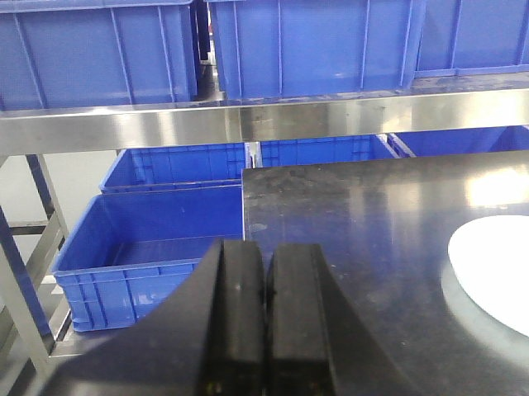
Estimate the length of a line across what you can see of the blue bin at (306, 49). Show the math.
Real span ≈ 31.5 cm
Opposite edges: (216, 49), (417, 49)
Apparent span = 417 − 216 = 201 px
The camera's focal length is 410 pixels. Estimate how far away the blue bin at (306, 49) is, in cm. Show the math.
Depth = focal length × real span ÷ apparent span = 410 × 31.5 ÷ 201 = 64.3 cm
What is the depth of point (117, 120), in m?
0.601
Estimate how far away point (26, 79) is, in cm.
62.1
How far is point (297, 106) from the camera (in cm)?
60.1
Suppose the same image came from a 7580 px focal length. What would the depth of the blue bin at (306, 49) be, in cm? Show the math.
Depth = focal length × real span ÷ apparent span = 7580 × 31.5 ÷ 201 = 1187.9 cm
